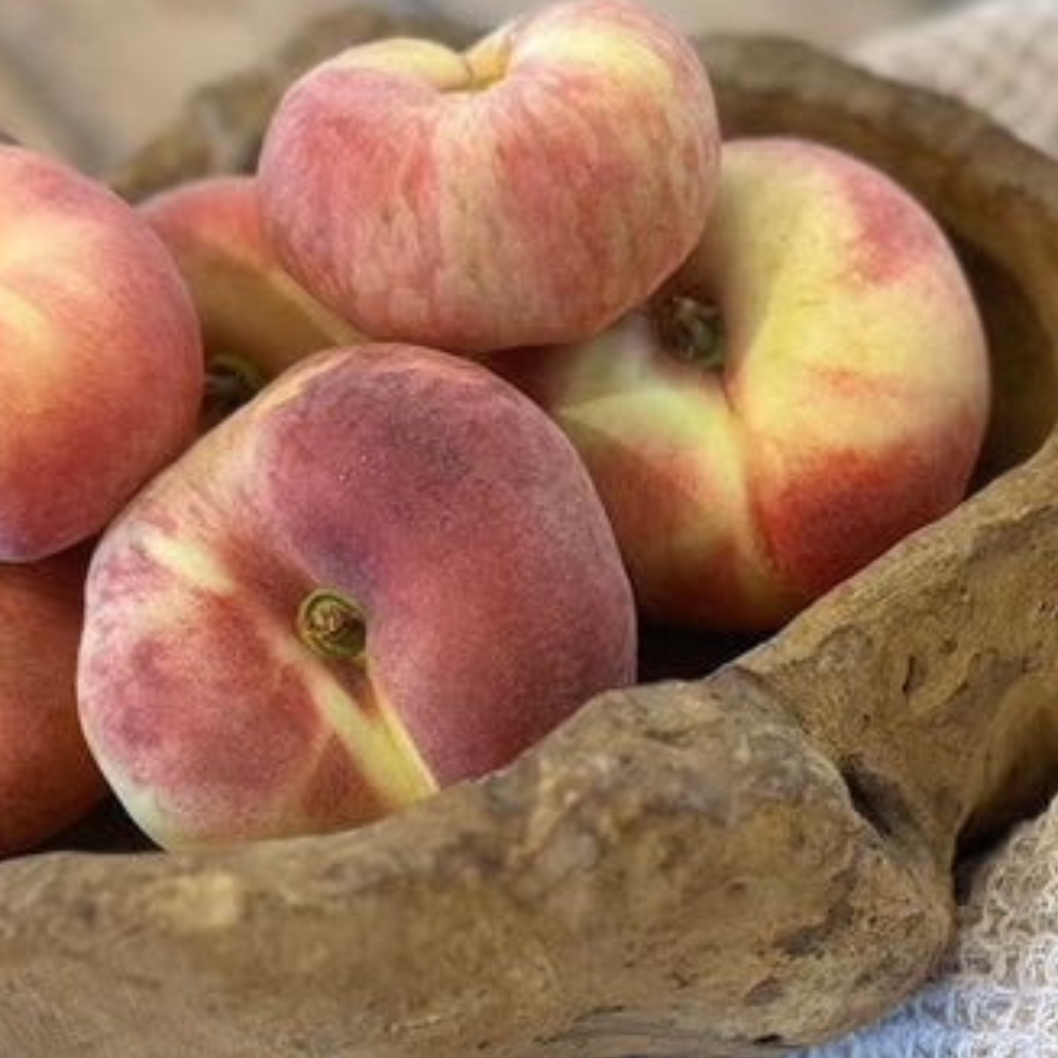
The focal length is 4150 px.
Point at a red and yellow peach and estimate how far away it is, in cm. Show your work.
Pixel: (344, 600)
Edges: (92, 749), (584, 470)
Size in the image = sqrt((584 - 92)^2 + (749 - 470)^2) = 566 px
Actual size ≈ 6.7 cm
Distance from the camera = focal length * actual size / size in the image = 4150 * 6.7 / 566 = 49.1 cm
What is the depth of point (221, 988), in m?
0.470
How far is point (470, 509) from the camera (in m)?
0.490
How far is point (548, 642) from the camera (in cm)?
49.5
